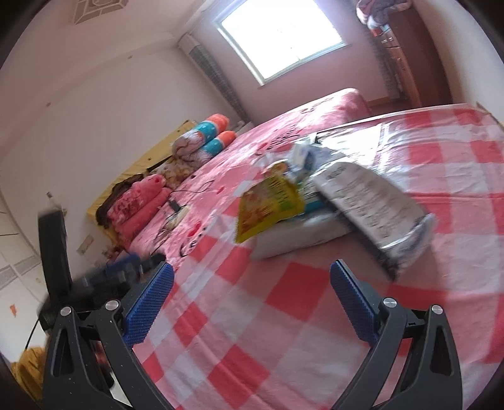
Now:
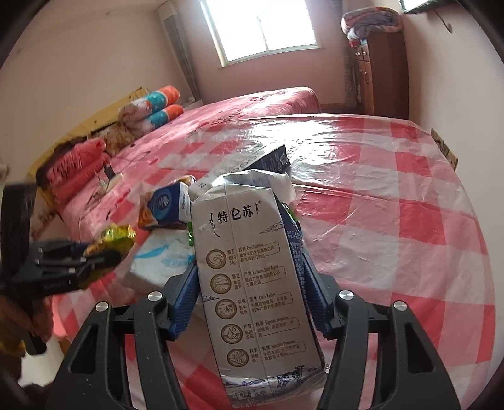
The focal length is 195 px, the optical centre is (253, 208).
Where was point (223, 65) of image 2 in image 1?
[261, 84]
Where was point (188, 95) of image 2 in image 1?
[237, 120]
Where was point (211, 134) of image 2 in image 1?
[282, 154]
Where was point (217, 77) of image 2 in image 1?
[259, 97]
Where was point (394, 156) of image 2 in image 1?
[471, 147]
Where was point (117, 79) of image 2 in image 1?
[161, 116]
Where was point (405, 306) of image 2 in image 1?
on the gripper
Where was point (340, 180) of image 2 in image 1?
[434, 185]
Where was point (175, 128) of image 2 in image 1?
[234, 154]
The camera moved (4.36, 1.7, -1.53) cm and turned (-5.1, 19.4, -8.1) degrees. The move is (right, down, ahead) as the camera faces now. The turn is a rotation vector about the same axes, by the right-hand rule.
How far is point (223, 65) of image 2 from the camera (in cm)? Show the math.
Match in image 1: (261, 84)
Lens distortion: too large to triangulate
Depth ≈ 228.6 cm
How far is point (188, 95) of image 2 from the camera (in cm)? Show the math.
Match in image 1: (237, 120)
Lens distortion: too large to triangulate
Depth ≈ 265.3 cm
